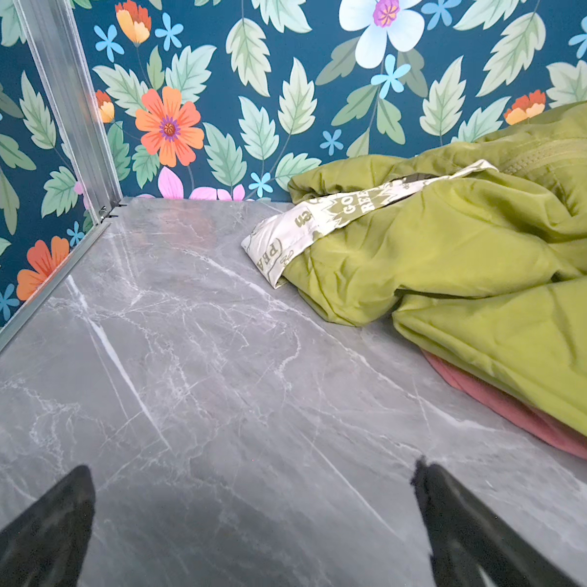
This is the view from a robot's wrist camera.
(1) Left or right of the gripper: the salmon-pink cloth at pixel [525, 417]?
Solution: right
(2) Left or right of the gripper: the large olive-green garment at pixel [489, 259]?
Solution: right
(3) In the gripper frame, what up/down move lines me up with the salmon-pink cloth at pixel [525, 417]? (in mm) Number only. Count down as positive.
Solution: 56
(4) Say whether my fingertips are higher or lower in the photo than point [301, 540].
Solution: higher
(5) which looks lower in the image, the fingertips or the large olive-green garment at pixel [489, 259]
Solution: the fingertips
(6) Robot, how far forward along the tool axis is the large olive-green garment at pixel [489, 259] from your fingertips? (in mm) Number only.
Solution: 135
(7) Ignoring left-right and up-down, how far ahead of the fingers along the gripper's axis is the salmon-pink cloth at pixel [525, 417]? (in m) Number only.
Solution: 0.078
